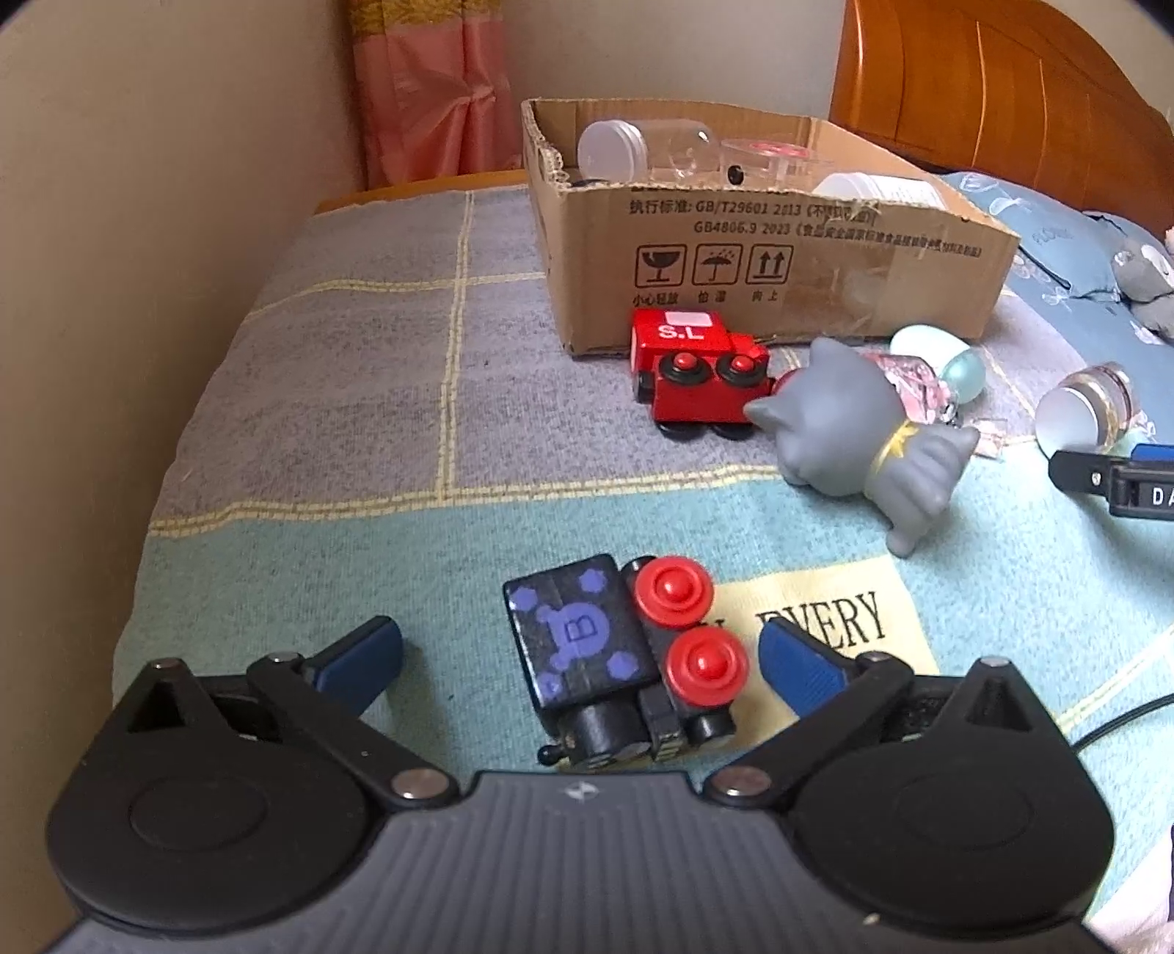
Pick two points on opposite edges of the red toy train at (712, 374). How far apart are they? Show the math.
True size: about 4.9 cm
Endpoints: (632, 374), (767, 374)
Size in the image = 767 - 632 = 135 px
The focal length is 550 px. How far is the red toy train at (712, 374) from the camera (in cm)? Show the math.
Depth = focal length * true size / size in the image = 550 * 4.9 / 135 = 20.0 cm
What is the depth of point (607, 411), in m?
0.209
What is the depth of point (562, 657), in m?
0.120
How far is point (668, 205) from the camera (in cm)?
17.7
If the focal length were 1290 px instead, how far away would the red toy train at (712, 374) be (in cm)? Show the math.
Depth = focal length * true size / size in the image = 1290 * 4.9 / 135 = 46.8 cm
